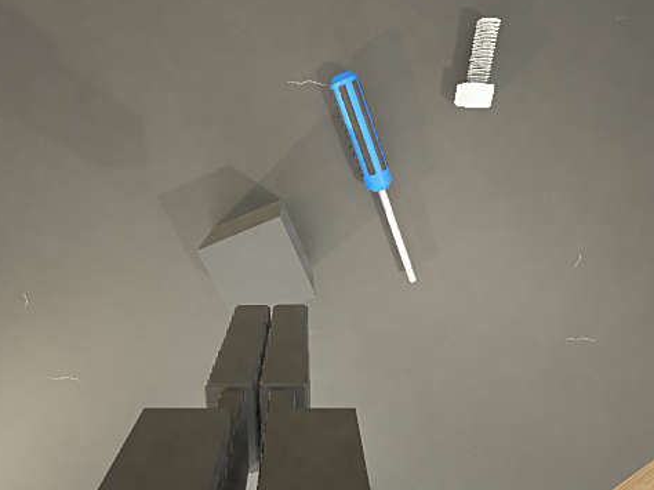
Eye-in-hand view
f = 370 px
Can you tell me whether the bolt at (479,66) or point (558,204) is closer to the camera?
the bolt at (479,66)
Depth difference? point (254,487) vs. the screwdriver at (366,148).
Point (254,487) is 8.3 cm farther back.
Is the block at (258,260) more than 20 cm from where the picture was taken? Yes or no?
no
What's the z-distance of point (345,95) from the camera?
17.2 cm.
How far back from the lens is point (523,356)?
Around 24.7 cm.
